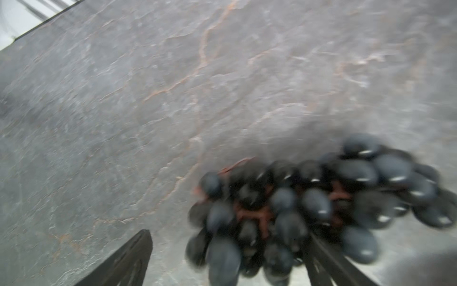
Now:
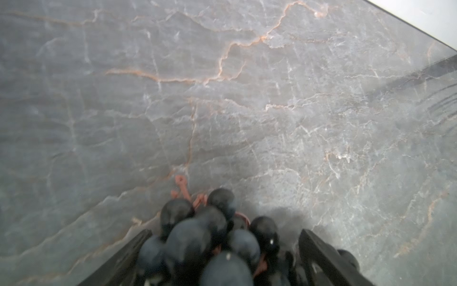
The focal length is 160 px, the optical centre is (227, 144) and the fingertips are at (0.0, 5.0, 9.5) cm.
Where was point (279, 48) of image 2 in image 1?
[248, 3]
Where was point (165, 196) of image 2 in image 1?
[190, 159]
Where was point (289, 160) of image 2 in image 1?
[287, 96]
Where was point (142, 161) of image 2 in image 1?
[172, 142]
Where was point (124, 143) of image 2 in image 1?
[161, 136]
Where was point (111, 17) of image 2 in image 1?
[137, 70]
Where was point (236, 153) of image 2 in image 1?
[232, 112]
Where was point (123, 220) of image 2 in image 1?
[172, 178]
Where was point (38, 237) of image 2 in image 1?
[141, 194]
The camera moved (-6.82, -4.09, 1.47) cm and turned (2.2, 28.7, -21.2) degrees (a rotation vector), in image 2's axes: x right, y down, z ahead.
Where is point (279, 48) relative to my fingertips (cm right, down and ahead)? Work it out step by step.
In image 1: (248, 3)
Lens distortion: small
Corrected for the turn = (248, 3) rotated by (-2.2, -28.7, 21.2) degrees = (216, 18)
Parallax in x = 216 - 279 = -63 px
Pixels from centre = 216 - 227 = -11 px
Depth = (focal length * move right - pixels from centre * move ahead) / parallax = (160 * (-6.82) - (-11) * 1.47) / (-63) = (-1091.2 - (-16.17)) / (-63) = -1075.03 / (-63) = 17.1 cm
Right of the camera ~ 5.5 cm
Down from the camera ~ -9.6 cm
From the fingertips = (right, down, depth) - fingertips = (5.5, -9.6, 17.1) - (0.0, 5.0, 9.5) = (5.5, -14.6, 7.6) cm
Would the fingertips close on that exact spot? no
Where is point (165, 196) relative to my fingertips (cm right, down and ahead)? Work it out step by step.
In image 1: (190, 159)
Lens distortion: small
Corrected for the turn = (190, 159) rotated by (-2.2, -28.7, 21.2) degrees = (80, 134)
Parallax in x = 80 - 165 = -85 px
Pixels from centre = 80 - 227 = -147 px
Depth = (focal length * move right - pixels from centre * move ahead) / parallax = (160 * (-6.82) - (-147) * 1.47) / (-85) = (-1091.2 - (-216.09)) / (-85) = -875.11 / (-85) = 10.3 cm
Right of the camera ~ -4.0 cm
Down from the camera ~ 3.1 cm
From the fingertips = (right, down, depth) - fingertips = (-4.0, 3.1, 10.3) - (0.0, 5.0, 9.5) = (-4.0, -1.9, 0.8) cm
Would the fingertips close on that exact spot? no
